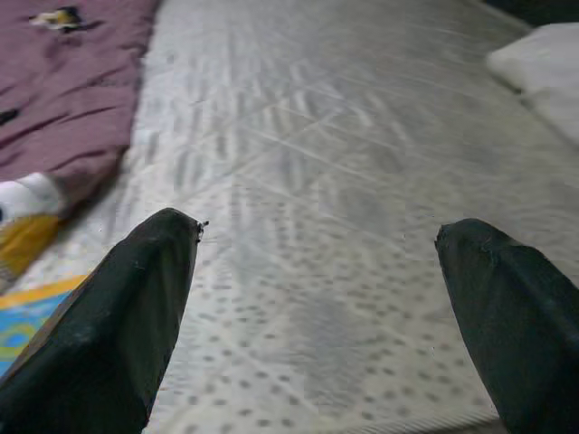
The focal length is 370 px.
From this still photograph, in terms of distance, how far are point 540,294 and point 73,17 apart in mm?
1172

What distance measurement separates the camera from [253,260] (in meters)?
0.406

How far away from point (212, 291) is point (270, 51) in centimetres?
68.0

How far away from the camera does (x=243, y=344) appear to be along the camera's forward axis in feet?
1.096

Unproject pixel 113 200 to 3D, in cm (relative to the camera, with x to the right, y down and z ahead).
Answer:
(-23.1, -1.6, 46.7)

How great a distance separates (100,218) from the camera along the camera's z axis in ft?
1.458

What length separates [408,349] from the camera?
335mm

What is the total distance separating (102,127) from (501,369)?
0.618m

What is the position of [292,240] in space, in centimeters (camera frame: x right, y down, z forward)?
(0.1, 3.2, 43.0)

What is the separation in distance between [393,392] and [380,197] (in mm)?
255

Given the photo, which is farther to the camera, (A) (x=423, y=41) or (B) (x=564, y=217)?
(A) (x=423, y=41)

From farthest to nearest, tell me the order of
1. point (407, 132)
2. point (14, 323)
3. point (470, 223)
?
point (407, 132)
point (14, 323)
point (470, 223)

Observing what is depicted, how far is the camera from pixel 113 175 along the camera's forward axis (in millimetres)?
499

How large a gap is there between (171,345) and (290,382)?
0.841 ft

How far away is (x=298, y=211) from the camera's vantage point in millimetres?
467

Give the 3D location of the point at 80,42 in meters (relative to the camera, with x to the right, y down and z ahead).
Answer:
(-0.479, -0.384, 0.818)

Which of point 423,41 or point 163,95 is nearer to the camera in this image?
point 163,95

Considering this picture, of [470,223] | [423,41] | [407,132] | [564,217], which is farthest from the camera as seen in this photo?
[423,41]

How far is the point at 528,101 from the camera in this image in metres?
0.707

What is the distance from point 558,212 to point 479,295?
1.675 feet

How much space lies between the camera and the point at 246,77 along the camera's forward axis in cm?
75.1

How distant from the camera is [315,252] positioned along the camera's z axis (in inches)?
16.44

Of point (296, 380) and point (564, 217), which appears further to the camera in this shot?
point (564, 217)
